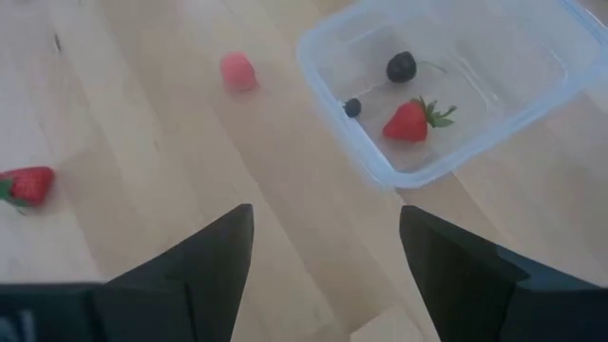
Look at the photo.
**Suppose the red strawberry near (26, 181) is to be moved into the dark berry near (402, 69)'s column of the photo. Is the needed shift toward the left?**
No.

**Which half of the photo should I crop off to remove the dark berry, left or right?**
Right.

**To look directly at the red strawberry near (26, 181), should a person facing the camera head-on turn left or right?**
Right.

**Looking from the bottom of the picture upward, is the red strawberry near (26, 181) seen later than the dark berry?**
No.

